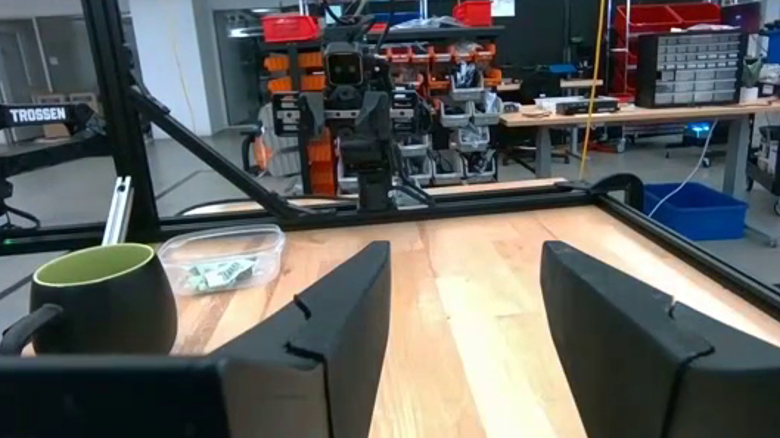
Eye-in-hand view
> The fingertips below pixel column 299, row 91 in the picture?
Yes.
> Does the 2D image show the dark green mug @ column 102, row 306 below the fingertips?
Yes.
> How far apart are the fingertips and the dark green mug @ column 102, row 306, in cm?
36.5cm.
